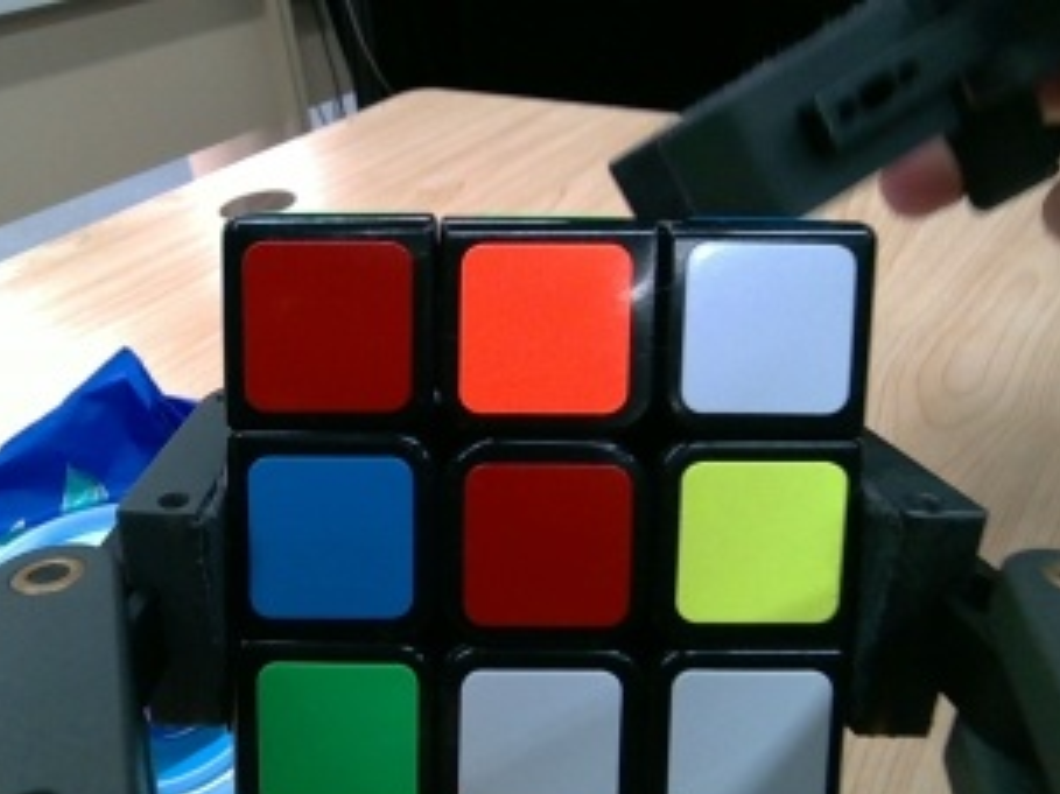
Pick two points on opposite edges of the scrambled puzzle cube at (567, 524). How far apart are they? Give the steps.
Physical size ~ 6.1 cm
Edge pixels: (227, 519), (853, 530)
Size in pixels = sqrt((853 - 227)**2 + (530 - 519)**2) = 626 px
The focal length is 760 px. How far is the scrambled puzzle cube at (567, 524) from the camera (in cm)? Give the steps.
Depth = focal length * physical size / size in pixels = 760 * 6.1 / 626 = 7.4 cm
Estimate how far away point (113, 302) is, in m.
0.392
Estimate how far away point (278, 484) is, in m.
0.074
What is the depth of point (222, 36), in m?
1.677
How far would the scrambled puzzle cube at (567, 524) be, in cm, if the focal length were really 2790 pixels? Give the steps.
Depth = focal length * physical size / size in pixels = 2790 * 6.1 / 626 = 27.2 cm
